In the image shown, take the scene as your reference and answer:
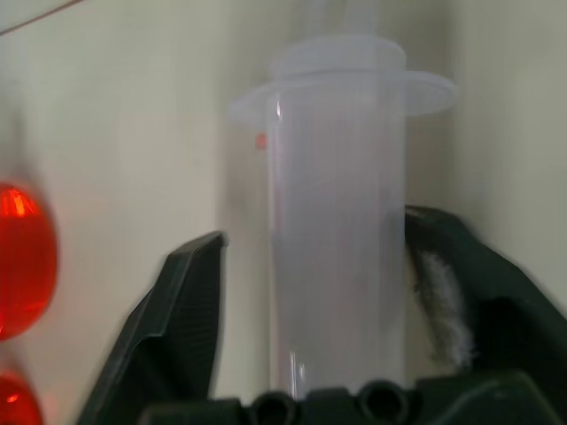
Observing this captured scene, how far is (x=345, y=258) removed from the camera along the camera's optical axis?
3.27 inches

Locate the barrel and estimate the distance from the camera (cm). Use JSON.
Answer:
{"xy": [337, 230], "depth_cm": 8.3}

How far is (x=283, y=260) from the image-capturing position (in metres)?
0.092

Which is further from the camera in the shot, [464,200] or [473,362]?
[464,200]

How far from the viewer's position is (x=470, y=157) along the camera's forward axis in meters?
0.095

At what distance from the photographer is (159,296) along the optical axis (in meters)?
0.067

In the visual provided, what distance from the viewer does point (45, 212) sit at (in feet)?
0.583

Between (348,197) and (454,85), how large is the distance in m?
0.046

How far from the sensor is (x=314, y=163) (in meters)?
0.085

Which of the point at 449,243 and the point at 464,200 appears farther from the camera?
the point at 464,200

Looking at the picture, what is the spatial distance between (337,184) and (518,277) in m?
0.040

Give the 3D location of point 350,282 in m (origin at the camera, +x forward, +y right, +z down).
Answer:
(0.083, 0.017, 0.017)

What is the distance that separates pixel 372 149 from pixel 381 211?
15 millimetres

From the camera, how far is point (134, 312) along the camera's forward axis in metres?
0.065

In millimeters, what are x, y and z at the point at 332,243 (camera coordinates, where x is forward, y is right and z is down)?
(84, 13, 8)

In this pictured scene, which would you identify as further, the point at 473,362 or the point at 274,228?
the point at 274,228

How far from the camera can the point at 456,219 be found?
0.249 feet

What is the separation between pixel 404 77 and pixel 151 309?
0.078m
